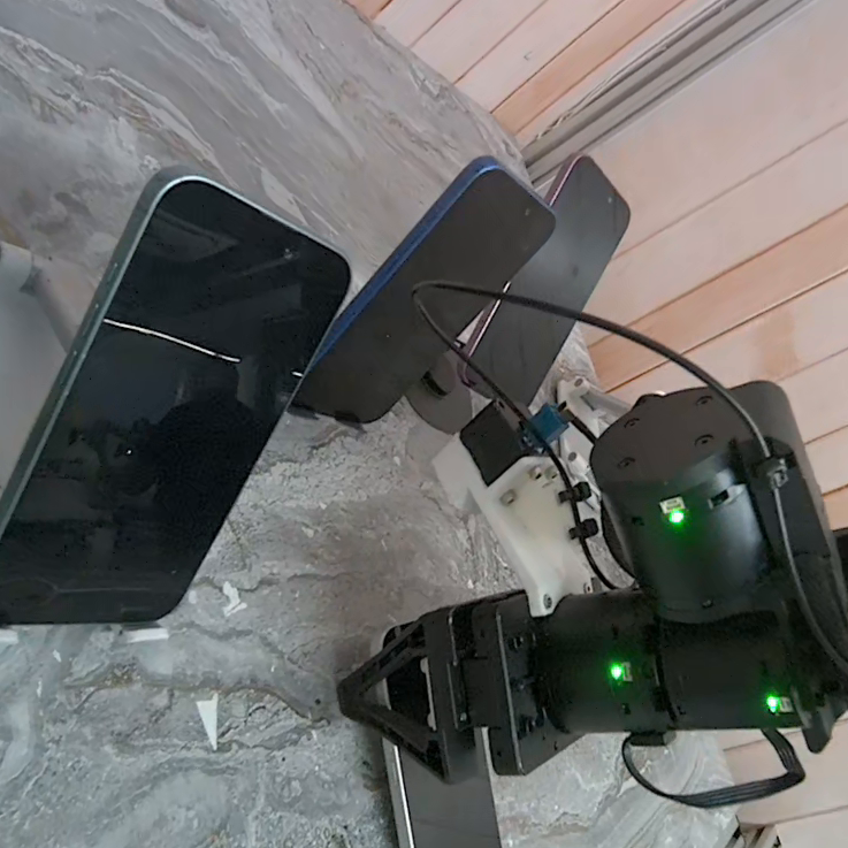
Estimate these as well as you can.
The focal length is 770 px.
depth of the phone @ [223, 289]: 9.1in.
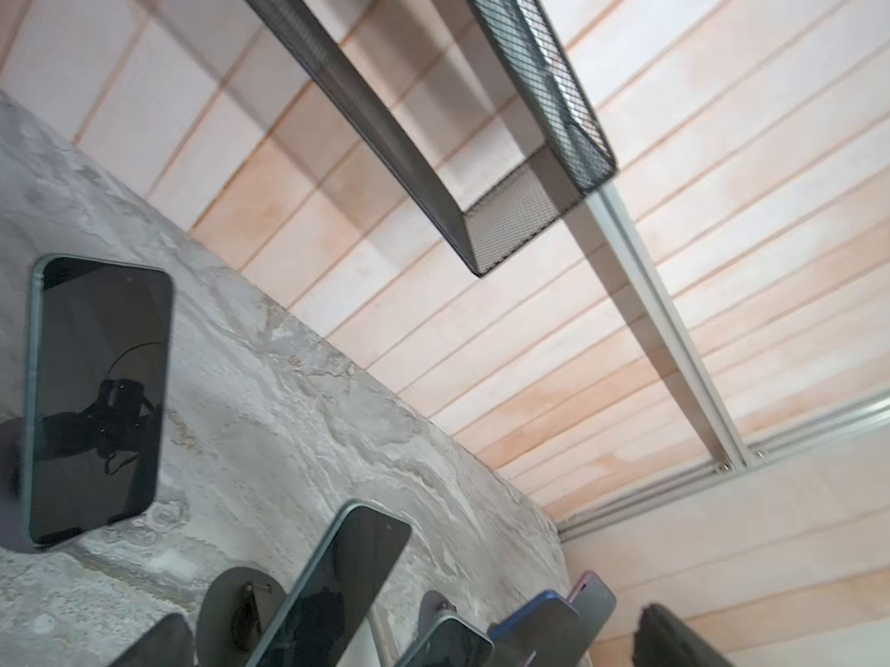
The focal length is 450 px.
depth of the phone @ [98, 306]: 9.4in.
